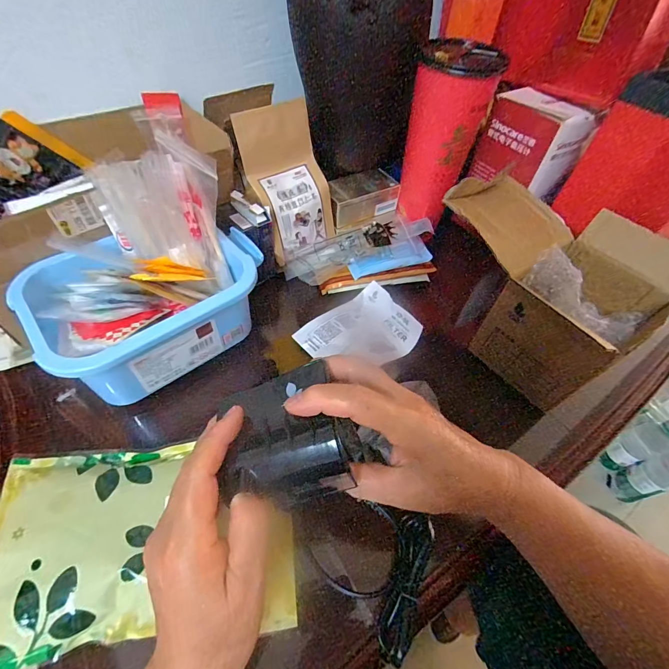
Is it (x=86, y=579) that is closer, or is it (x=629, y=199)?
(x=86, y=579)

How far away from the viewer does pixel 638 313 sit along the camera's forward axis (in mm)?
364

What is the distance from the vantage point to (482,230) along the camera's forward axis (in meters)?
0.355

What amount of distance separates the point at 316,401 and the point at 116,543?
0.191 meters

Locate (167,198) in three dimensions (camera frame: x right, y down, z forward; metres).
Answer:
(-0.160, -0.130, 0.343)

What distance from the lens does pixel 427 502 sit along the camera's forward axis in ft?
0.739

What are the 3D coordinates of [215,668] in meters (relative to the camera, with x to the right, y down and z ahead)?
(-0.062, 0.175, 0.187)

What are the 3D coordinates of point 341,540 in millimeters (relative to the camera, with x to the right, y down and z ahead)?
(6, 196, 339)

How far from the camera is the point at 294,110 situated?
0.429 m

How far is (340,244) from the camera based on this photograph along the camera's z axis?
0.484 meters

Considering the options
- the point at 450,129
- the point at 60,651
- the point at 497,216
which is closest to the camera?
the point at 60,651

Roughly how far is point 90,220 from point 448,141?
402 mm

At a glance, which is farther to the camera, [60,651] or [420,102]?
[420,102]

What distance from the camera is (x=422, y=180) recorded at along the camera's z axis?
48.1 cm

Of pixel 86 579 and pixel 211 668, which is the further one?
pixel 86 579

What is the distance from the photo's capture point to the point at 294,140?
0.442 meters

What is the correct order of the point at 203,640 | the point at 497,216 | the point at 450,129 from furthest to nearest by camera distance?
the point at 450,129, the point at 497,216, the point at 203,640

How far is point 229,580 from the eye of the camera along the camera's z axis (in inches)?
7.64

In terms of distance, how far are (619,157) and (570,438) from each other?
347 millimetres

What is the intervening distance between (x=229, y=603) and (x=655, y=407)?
884mm

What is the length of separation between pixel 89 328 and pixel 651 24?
0.616m

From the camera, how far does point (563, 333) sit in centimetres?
32.2

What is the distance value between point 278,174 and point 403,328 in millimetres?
246
